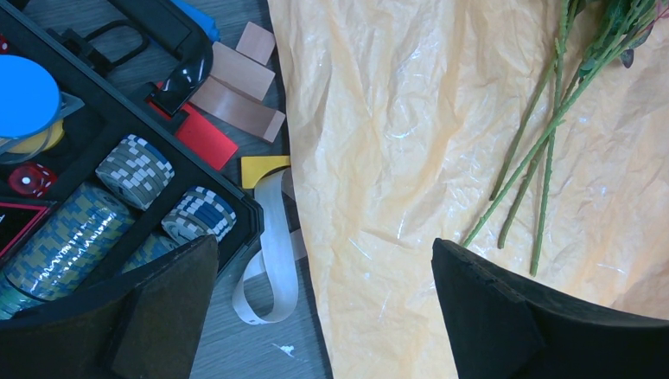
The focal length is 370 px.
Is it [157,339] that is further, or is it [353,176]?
[353,176]

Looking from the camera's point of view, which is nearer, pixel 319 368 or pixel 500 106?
pixel 319 368

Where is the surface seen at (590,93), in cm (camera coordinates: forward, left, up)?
(38.5, -26.3, 9.9)

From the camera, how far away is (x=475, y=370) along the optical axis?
0.10 m

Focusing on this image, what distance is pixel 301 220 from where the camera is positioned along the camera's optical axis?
0.29 meters

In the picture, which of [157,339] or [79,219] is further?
[79,219]

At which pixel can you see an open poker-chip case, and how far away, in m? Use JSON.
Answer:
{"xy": [136, 169], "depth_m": 0.229}

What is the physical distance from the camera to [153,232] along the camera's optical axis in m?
0.24

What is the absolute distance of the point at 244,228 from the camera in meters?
0.26

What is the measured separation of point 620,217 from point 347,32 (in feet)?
1.16

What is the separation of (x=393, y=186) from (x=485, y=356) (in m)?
0.24

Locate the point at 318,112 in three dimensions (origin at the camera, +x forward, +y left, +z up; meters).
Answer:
(0.286, 0.012, 0.059)

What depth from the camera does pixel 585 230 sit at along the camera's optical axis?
39.3cm

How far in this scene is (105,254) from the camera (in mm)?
235

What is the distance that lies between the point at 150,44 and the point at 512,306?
30.4cm

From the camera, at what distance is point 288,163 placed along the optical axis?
29.5 centimetres

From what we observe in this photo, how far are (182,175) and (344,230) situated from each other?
0.13 m

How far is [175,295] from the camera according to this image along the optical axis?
107mm
